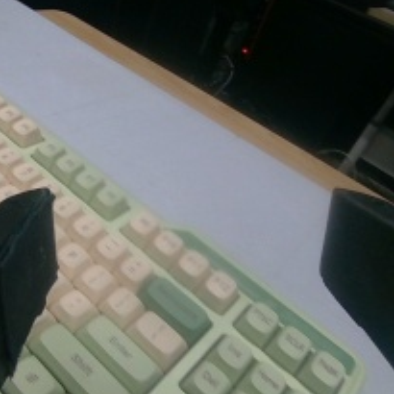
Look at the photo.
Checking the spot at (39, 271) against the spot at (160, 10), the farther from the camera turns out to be the spot at (160, 10).
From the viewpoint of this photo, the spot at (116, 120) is 39 centimeters away.
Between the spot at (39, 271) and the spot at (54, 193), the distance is 17 centimeters.
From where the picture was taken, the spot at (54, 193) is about 24 centimeters away.
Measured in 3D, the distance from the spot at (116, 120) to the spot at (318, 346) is 27 centimeters.
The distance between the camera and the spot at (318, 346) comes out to 22 centimeters.
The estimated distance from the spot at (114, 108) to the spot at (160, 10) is 145 centimeters.
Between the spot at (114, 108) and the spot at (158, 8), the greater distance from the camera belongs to the spot at (158, 8).
